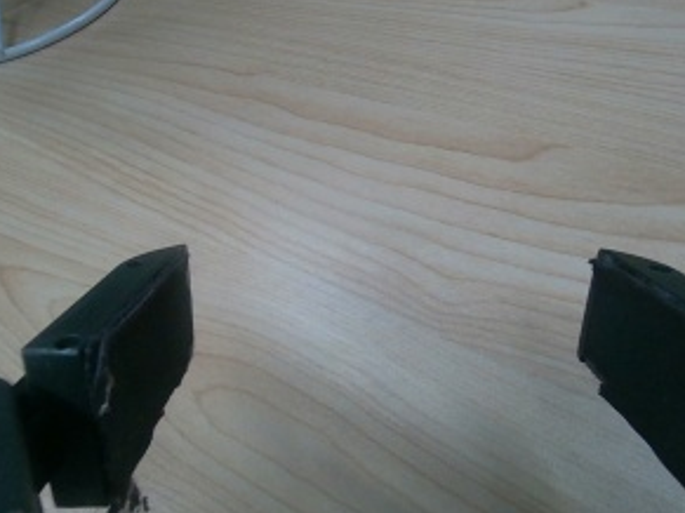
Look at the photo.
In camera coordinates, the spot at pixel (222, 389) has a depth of 0.14 m.
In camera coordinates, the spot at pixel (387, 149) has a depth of 0.19 m.
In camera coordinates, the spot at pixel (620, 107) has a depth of 0.18 m.
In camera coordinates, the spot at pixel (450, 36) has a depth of 0.23 m.
